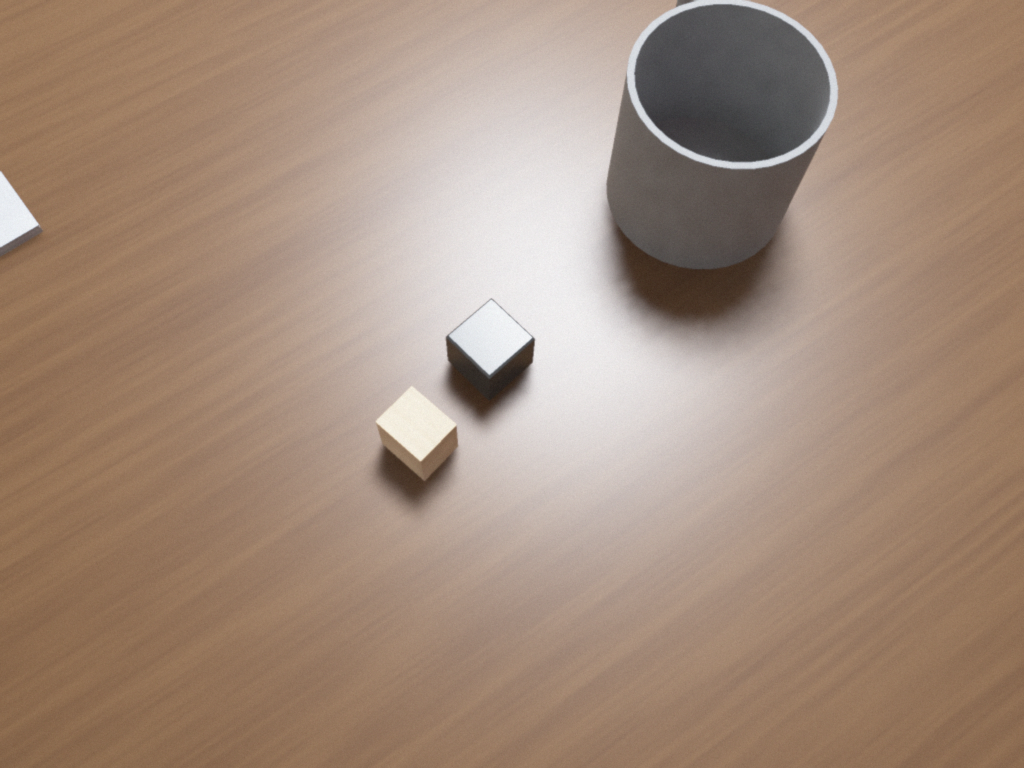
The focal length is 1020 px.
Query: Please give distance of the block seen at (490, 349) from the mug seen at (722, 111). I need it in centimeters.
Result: 18.1 centimetres
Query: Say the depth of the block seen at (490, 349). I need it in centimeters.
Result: 43.8 centimetres
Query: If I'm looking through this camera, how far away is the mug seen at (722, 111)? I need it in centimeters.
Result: 50.8 centimetres
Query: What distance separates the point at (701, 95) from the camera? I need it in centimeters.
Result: 50.1 centimetres
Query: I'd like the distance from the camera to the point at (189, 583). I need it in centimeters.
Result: 42.4 centimetres
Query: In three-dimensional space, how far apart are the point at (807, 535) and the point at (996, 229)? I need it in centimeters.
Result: 18.9 centimetres
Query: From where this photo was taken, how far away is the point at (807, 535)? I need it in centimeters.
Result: 43.8 centimetres
